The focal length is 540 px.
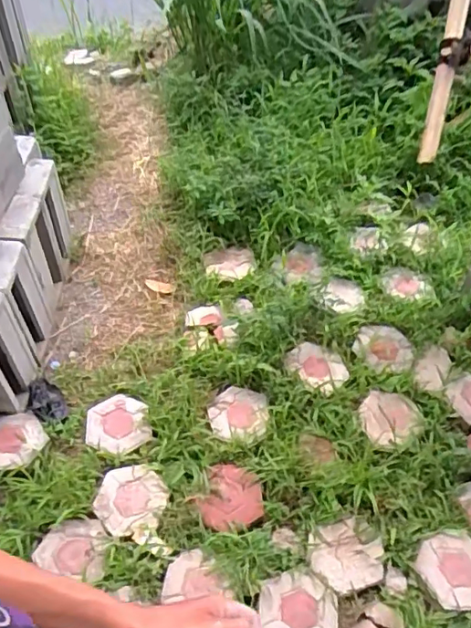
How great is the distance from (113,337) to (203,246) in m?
0.49

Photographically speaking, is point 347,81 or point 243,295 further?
point 347,81

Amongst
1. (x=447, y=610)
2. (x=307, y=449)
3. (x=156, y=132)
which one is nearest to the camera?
(x=447, y=610)

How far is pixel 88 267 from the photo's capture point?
6.690ft

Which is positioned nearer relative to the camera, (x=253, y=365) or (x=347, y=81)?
(x=253, y=365)

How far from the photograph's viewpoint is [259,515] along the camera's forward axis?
1460 millimetres

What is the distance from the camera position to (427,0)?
247.3cm

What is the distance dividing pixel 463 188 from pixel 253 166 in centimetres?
83.1

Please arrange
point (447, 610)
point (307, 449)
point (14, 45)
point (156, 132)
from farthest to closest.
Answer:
point (156, 132) → point (14, 45) → point (307, 449) → point (447, 610)

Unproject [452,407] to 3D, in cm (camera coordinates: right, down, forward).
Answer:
(66.7, 29.1, 168.4)

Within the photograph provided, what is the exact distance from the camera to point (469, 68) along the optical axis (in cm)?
225.6

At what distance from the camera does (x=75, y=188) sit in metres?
2.22

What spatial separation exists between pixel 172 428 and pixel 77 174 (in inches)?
50.70

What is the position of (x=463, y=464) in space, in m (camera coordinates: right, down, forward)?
(0.642, 0.426, 1.530)

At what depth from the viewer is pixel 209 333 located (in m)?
1.82

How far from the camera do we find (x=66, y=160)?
91.01 inches

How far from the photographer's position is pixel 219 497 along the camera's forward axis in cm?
148.7

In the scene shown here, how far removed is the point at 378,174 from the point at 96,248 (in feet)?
3.83

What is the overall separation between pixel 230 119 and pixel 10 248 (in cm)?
110.6

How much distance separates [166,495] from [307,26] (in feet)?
6.66

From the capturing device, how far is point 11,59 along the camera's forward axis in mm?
1945

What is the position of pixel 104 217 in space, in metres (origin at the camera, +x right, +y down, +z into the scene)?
(-0.532, -0.386, 2.210)

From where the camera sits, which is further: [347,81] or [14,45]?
[347,81]
